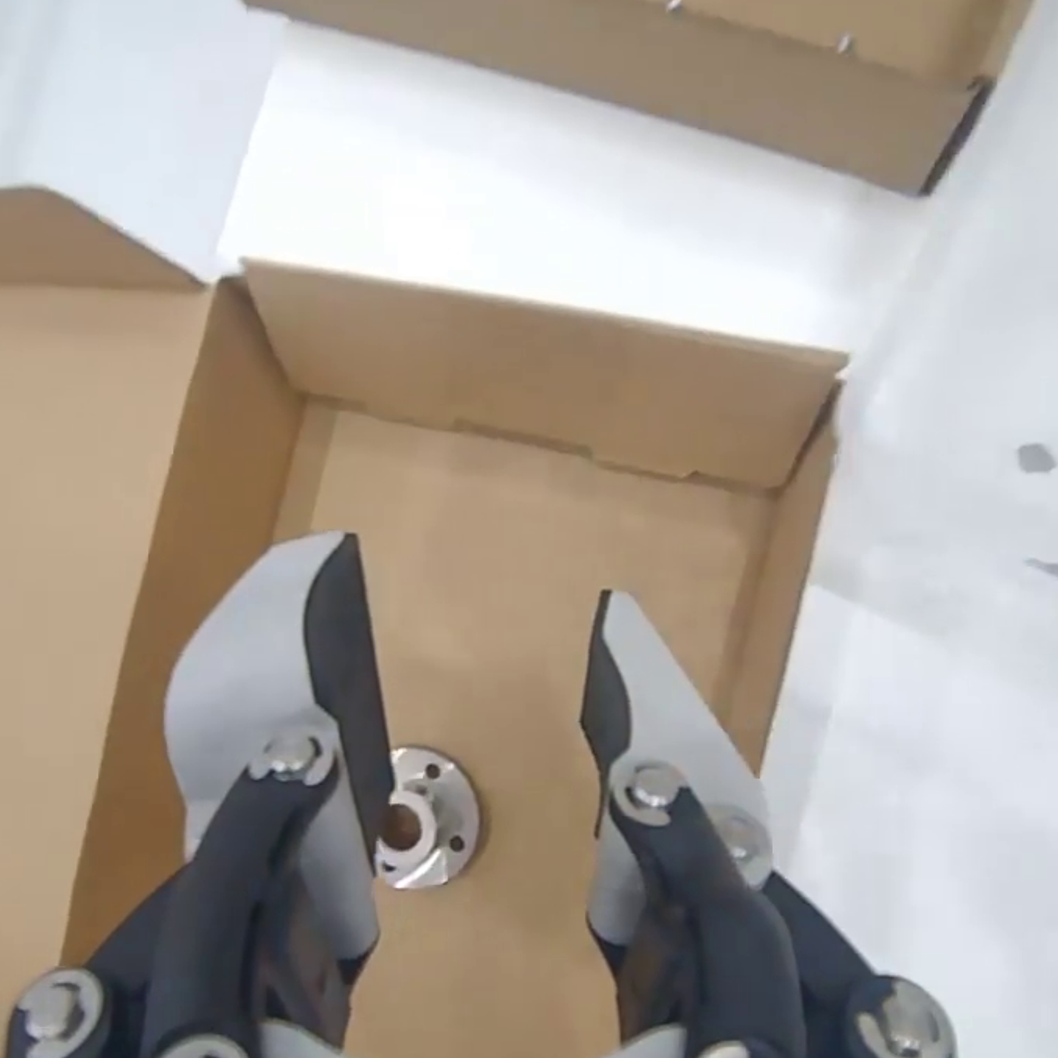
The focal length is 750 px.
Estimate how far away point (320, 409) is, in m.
0.316
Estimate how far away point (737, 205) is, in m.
0.286
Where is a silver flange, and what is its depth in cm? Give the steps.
Location: (428, 835)
Opposite edges: (421, 889), (443, 754)
Size in the image = sqrt((443 - 421)^2 + (889 - 754)^2) = 137 px
Real size: about 5.4 cm
Depth = focal length * real size / size in the image = 750 * 5.4 / 137 = 29.6 cm
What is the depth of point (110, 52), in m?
0.959
